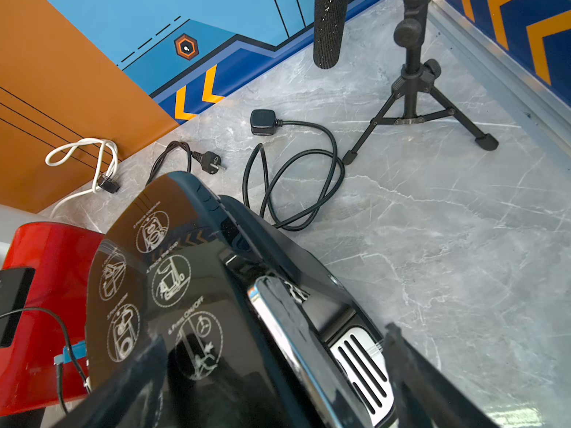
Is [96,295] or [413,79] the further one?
[413,79]

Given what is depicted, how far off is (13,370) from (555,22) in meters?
0.703

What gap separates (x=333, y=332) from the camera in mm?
279

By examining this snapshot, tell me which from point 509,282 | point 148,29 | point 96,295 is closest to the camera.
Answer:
point 96,295

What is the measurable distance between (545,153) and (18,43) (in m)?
0.797

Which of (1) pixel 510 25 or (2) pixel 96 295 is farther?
(1) pixel 510 25

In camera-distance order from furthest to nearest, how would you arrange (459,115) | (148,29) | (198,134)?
(198,134)
(148,29)
(459,115)

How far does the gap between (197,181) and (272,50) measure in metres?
0.488

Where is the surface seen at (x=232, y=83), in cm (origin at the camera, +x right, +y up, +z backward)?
(-12.4, 28.5, -56.1)

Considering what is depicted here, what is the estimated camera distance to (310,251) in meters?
0.349

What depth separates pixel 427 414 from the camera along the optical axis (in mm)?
68

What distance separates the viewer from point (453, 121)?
337mm

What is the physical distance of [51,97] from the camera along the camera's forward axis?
0.484 meters

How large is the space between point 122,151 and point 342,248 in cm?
62.4

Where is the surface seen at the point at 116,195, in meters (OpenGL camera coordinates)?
(-0.412, 0.044, -0.581)

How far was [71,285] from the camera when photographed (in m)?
0.286

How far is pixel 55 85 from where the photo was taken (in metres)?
0.468

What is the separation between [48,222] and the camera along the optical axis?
288 mm

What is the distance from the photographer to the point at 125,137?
603 mm

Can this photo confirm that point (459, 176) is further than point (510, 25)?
No

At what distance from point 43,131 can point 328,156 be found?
649 mm

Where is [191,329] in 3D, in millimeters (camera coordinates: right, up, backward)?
(-38, -43, -99)

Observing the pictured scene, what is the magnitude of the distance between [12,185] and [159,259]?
2.787ft
